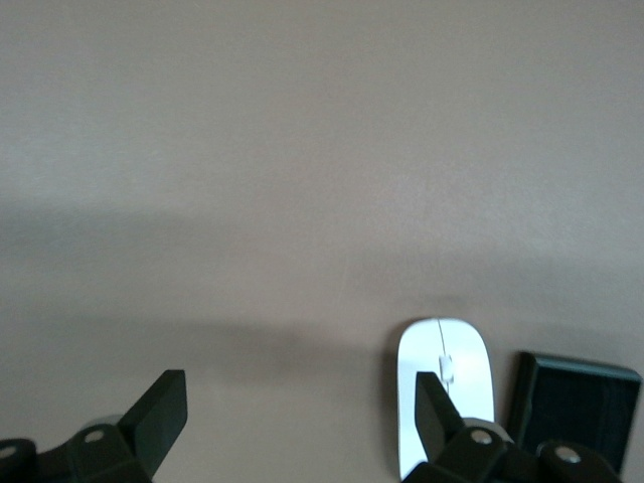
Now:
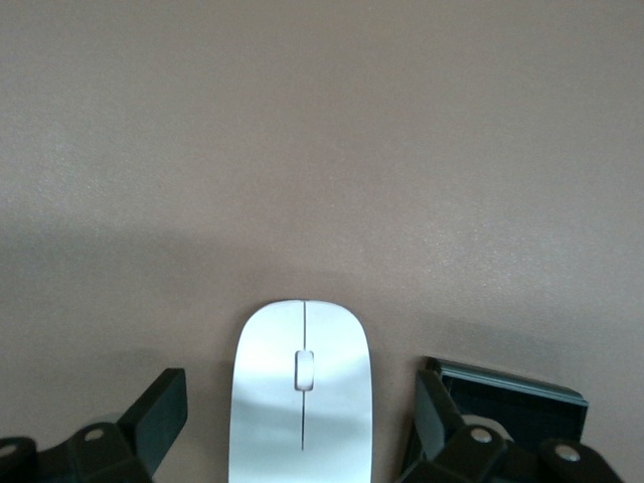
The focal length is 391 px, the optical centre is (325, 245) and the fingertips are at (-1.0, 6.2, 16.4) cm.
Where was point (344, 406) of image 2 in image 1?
[473, 393]
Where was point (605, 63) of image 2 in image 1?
out of view
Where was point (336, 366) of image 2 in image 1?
[466, 365]
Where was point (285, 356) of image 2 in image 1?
[432, 360]
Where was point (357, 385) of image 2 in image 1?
[481, 378]
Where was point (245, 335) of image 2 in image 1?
[402, 346]
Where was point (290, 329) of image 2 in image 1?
[433, 341]
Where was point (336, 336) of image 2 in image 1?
[464, 343]
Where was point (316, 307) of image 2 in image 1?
[447, 323]
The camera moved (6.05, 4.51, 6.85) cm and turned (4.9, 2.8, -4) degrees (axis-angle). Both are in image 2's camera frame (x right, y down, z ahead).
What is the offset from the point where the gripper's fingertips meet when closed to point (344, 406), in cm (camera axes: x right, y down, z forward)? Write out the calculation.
Match in image 1: (473, 393)
Lens distortion: small
Without the rotation = (473, 393) rotated by (-4.9, -2.8, 4) degrees = (445, 439)
Shift in x = 445 - 344 = 101 px
Pixels from centre = 445 - 325 = 120 px
Depth = (focal length * move right - pixels from centre * move ahead) / shift = (391 * 6.05 - 120 * 6.85) / 101 = (2365.55 - 822) / 101 = 1543.55 / 101 = 15.3 cm
Right of the camera = (x - centre x) * depth / focal length = (344 - 325) * 15.3 / 391 = 0.7 cm
Down from the camera = (y - centre y) * depth / focal length = (406 - 245) * 15.3 / 391 = 6.3 cm
Offset = (right, down, depth) - fingertips = (0.7, 6.3, 15.3) - (-1.0, 6.2, 16.4) = (1.7, 0.1, -1.1) cm
Between the fingers? yes
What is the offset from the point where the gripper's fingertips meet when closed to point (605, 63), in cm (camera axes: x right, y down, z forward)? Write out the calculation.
Match in image 1: out of view, so can't triangulate
Depth by eye: about 19.0 cm
Right of the camera: about 13.8 cm
Down from the camera: about -8.9 cm
Offset = (right, down, depth) - fingertips = (13.8, -8.9, 19.0) - (-1.0, 6.2, 16.4) = (14.8, -15.1, 2.6) cm
Between the fingers? no
